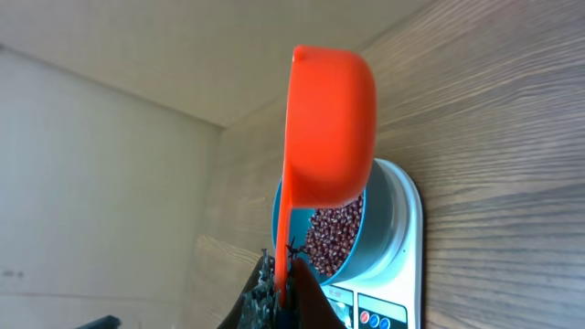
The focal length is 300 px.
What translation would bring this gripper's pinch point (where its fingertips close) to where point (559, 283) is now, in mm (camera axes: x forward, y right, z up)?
(121, 198, -54)

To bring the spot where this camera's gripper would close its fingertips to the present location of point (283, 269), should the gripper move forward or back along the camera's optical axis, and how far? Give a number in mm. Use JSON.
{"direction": "back", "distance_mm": 18}

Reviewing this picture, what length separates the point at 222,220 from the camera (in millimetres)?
830

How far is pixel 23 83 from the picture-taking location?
76.8 centimetres

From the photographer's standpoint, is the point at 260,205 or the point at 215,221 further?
the point at 215,221

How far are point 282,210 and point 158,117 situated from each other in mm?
966

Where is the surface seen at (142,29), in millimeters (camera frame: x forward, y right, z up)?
(560, -281, 253)

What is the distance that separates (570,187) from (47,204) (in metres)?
1.044

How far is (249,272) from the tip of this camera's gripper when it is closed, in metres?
0.568

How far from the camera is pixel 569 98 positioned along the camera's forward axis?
9.44 inches

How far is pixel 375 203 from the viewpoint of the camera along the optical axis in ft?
0.865

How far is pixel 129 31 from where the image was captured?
0.574 metres

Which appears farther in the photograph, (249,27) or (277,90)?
(277,90)

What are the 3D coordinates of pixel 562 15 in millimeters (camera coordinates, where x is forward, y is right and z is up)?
(260, 239, 129)

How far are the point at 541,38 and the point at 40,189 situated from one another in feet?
3.448

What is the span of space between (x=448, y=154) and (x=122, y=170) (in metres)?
0.892

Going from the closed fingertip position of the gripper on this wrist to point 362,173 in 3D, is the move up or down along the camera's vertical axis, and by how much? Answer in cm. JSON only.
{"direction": "up", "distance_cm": 3.1}

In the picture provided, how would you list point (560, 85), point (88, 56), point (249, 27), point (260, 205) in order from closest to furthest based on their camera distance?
point (560, 85), point (249, 27), point (260, 205), point (88, 56)

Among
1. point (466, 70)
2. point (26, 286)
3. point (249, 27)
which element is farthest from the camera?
point (26, 286)

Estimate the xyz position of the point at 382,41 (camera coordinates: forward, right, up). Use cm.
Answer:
(45.5, 14.2, 18.7)

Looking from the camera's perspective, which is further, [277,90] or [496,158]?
[277,90]

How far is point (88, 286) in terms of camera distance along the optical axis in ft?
2.813

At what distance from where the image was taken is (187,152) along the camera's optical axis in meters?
1.001

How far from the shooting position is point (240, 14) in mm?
474

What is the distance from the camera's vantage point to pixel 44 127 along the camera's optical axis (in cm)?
79.0

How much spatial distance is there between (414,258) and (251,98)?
59.8 centimetres

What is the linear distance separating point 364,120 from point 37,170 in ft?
3.213
